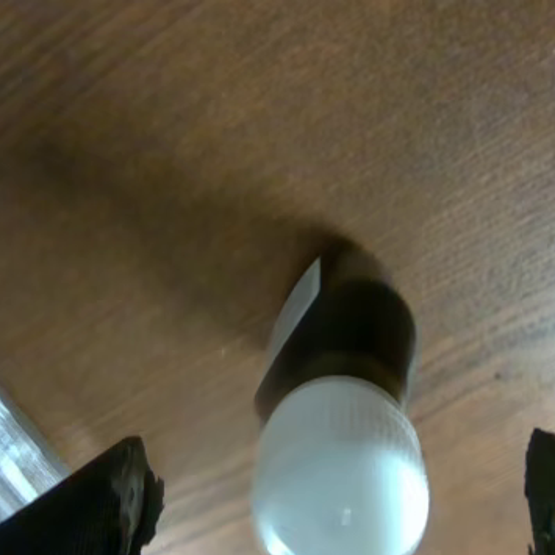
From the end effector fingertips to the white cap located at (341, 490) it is 1.5 cm.
